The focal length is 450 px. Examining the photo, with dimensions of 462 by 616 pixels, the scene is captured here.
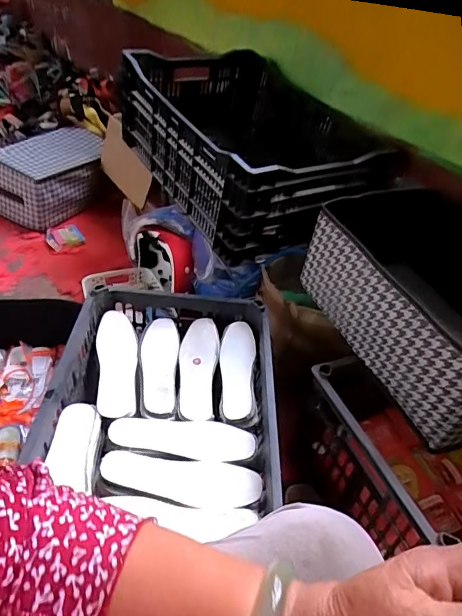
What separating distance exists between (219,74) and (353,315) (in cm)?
83.4

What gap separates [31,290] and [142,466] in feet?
2.724

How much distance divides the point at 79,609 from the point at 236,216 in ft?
2.434

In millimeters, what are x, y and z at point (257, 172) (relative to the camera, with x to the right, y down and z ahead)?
(48, -243, 814)

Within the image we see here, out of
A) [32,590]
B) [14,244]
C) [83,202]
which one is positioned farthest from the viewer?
[83,202]

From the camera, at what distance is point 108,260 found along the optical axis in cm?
141.0

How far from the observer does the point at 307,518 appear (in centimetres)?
39.1

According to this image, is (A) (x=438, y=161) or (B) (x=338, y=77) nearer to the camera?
(A) (x=438, y=161)

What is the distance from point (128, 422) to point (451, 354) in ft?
1.608

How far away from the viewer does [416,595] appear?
0.201 meters

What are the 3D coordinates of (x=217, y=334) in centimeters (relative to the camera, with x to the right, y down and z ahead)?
(-2.7, 5.2, 88.1)

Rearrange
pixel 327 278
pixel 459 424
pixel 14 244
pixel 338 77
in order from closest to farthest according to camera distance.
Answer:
1. pixel 459 424
2. pixel 327 278
3. pixel 338 77
4. pixel 14 244

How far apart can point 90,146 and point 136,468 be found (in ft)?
4.180

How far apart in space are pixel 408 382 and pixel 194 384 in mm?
354

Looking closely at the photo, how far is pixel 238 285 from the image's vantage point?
1.048 metres

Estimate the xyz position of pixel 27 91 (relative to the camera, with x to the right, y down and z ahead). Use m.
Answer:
(-0.933, -0.992, 2.075)

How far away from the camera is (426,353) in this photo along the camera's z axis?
64.0 cm

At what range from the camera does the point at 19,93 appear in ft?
7.278

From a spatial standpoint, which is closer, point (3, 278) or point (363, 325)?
point (363, 325)

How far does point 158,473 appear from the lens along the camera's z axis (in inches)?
26.19

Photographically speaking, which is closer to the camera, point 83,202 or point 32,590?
point 32,590

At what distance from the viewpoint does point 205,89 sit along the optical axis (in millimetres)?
1250

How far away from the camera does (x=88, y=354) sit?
2.778 feet
